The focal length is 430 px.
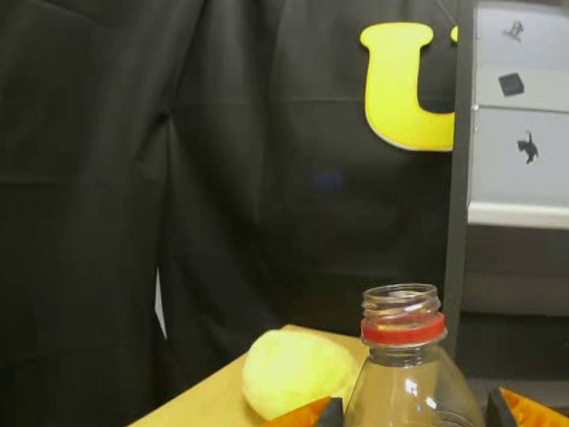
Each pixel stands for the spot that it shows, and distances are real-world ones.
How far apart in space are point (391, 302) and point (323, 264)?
2.722 ft

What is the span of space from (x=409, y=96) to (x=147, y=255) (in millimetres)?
815

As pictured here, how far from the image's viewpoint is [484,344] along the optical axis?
0.497 meters

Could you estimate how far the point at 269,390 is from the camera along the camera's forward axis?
511 millimetres

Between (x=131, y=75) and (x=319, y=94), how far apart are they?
0.529 meters

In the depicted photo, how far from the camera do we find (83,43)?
899 mm

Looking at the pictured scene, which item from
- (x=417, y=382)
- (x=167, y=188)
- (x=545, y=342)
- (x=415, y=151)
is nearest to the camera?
(x=417, y=382)

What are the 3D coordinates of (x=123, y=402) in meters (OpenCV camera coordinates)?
(-0.490, 0.576, 1.010)

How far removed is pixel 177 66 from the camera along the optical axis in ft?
3.777

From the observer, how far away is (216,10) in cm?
112.6

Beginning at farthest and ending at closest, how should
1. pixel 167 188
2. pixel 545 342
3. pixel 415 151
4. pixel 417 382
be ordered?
pixel 167 188 → pixel 415 151 → pixel 545 342 → pixel 417 382

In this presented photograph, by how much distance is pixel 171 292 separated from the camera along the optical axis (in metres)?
1.145

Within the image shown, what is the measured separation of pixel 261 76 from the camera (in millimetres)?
1004

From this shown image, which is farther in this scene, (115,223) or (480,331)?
(115,223)

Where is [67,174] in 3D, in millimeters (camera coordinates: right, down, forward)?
(-530, -92, 913)

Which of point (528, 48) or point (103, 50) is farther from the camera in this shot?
point (103, 50)

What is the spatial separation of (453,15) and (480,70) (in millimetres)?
324

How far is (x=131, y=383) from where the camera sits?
1.042 metres

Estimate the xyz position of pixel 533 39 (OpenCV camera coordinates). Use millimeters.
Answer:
(397, -335, 560)

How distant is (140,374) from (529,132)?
1155 mm

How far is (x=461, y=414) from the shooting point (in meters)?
0.116

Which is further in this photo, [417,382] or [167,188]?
[167,188]

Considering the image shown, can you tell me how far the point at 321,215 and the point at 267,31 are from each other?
22.09 inches
